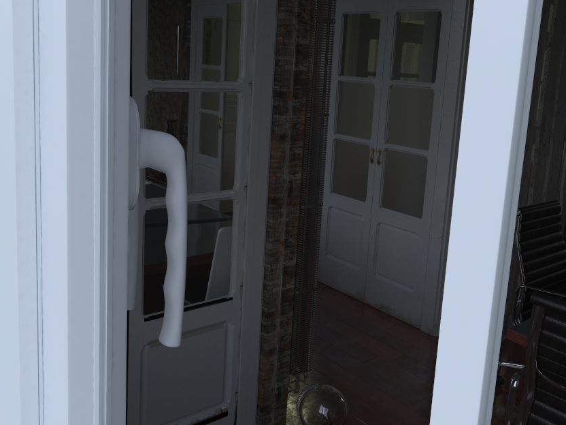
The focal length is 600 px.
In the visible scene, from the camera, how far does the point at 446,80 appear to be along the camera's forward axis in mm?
3633

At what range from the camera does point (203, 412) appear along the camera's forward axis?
261 cm

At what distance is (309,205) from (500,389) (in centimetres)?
164

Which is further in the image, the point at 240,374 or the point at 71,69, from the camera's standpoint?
the point at 240,374

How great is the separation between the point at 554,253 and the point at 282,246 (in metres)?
1.65

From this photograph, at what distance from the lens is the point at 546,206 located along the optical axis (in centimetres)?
326

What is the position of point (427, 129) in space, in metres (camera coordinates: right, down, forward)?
(0.93, -0.53, 3.82)

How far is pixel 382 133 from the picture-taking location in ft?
13.5

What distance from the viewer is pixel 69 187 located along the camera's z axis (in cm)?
38

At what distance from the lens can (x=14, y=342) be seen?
45cm

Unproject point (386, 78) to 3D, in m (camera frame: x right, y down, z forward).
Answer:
(0.70, -0.90, 4.02)

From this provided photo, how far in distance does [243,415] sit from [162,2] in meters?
1.77

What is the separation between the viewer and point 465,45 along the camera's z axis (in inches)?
138

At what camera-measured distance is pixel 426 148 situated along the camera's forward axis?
3852 mm

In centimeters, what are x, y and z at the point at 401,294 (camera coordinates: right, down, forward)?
(81, 55, 415)

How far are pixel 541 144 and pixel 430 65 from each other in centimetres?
85

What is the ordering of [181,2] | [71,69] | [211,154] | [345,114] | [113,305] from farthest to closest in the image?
[345,114] > [211,154] > [181,2] > [113,305] > [71,69]

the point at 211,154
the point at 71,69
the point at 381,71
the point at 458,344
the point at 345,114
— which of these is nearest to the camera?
the point at 458,344

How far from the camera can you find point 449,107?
143 inches

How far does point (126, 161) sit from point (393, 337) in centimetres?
372

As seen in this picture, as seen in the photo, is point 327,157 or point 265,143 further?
point 327,157

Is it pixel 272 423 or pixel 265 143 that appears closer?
pixel 265 143

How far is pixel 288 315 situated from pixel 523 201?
1868 millimetres
